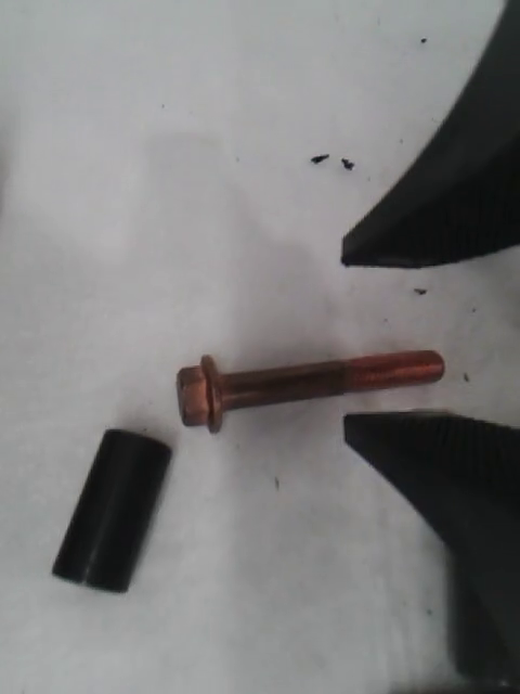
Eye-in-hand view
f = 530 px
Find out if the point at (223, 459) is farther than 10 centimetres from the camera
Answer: yes
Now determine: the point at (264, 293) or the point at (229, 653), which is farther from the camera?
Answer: The point at (264, 293) is farther.
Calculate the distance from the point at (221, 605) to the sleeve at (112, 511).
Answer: roughly 3.9 centimetres
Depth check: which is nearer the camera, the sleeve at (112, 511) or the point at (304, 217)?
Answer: The sleeve at (112, 511) is closest.
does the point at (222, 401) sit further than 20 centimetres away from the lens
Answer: no
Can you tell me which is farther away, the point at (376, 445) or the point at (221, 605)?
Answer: That would be the point at (221, 605).
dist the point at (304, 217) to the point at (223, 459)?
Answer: Around 8.8 centimetres, point to point.
